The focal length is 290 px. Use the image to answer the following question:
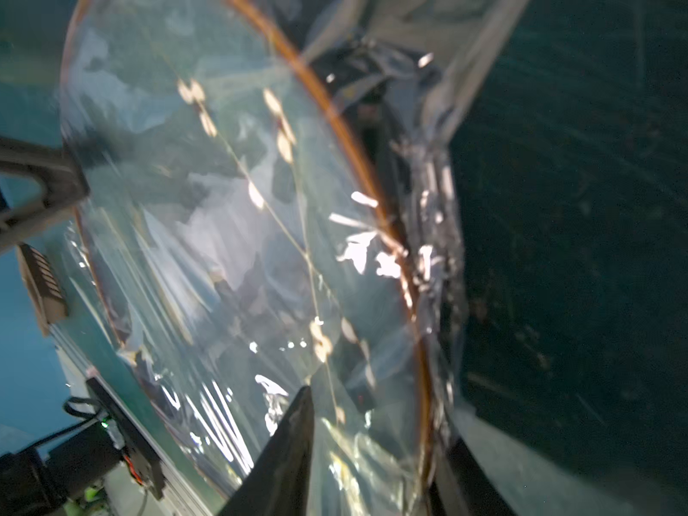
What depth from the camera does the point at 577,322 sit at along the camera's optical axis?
0.07 m

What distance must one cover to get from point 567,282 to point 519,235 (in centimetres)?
1.5

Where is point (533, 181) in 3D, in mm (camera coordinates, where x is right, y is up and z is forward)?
(46, 17, 68)

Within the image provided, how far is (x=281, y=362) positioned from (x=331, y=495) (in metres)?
0.06

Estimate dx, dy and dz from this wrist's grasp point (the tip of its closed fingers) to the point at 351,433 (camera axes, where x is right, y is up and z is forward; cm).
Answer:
(-0.1, -1.5, 1.7)

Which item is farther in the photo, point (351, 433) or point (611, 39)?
point (351, 433)

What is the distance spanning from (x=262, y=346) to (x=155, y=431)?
1.042 feet

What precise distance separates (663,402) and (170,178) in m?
0.16

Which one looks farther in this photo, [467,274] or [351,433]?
[351,433]

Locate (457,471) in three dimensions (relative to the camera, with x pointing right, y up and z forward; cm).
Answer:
(2.5, -4.3, 6.3)

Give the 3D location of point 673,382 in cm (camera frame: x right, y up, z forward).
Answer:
(7.4, -2.6, 6.3)

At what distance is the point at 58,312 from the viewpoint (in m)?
0.44

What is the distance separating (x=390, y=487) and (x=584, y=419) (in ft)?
0.22

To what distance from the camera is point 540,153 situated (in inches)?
2.58

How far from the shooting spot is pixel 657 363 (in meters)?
0.06

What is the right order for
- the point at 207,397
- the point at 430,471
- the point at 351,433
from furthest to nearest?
the point at 207,397 > the point at 351,433 > the point at 430,471

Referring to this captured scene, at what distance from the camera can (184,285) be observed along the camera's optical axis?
0.14 m

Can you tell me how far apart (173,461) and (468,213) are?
41.0 cm

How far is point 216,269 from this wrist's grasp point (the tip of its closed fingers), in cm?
7.9

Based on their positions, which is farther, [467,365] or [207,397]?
[207,397]

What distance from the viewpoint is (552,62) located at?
2.36 inches

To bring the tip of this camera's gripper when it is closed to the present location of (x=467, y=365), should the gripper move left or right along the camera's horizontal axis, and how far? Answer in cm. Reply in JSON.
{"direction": "right", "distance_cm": 3.4}

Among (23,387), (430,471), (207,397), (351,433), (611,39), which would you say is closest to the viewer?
(611,39)

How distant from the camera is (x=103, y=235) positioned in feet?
0.55

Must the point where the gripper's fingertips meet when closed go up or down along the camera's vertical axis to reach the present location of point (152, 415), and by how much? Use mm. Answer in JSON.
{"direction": "down", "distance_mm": 113}

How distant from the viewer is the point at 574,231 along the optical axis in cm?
6.6

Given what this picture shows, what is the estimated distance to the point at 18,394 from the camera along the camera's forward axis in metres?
0.58
